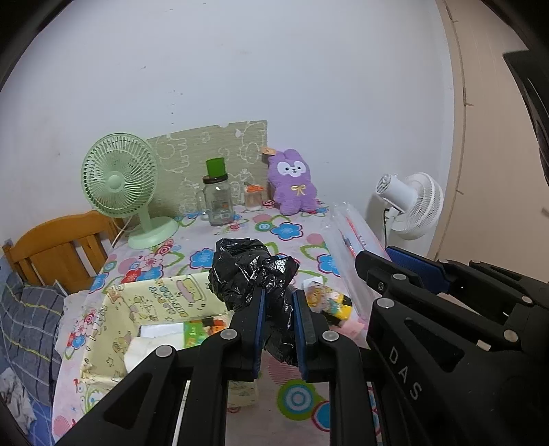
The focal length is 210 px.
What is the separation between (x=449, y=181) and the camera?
0.877 m

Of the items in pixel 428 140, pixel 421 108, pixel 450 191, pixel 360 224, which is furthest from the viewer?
pixel 450 191

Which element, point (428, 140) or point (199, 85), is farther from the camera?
point (428, 140)

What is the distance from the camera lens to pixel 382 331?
6.2 cm

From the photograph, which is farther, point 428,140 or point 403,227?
point 428,140

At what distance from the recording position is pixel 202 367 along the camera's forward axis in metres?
0.057

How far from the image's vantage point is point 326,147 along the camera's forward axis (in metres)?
0.701

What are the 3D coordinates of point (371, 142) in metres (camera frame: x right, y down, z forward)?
(0.385, -0.395, 0.729)

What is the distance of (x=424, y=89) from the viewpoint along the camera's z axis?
62.7cm

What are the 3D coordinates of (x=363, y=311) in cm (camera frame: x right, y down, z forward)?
(6.3, 5.2, 13.9)

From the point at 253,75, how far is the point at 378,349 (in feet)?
2.367

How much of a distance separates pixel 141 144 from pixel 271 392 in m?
0.524

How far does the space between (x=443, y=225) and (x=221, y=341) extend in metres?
1.390

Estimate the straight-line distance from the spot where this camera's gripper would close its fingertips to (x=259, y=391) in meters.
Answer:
0.174

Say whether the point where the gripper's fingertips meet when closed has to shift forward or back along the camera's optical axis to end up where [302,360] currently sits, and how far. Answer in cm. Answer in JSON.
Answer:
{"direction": "back", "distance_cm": 5.9}

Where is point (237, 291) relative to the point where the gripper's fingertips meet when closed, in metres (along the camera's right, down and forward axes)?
(-0.024, -0.002, 0.000)

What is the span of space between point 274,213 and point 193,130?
37.3 centimetres

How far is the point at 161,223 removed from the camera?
583 mm

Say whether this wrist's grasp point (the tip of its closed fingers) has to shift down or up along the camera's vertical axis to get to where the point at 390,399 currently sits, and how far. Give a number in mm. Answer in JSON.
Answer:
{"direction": "down", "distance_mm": 18}

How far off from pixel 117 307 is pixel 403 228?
0.870 meters

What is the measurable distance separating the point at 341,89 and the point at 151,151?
649 mm

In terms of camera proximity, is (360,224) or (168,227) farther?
(168,227)

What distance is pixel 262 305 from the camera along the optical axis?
0.332 feet

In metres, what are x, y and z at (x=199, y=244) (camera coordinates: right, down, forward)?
(-0.197, 0.011, 0.513)

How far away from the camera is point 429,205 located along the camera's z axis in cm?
60.1

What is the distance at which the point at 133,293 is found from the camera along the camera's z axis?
0.244m

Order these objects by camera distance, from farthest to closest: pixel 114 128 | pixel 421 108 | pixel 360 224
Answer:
pixel 421 108
pixel 114 128
pixel 360 224
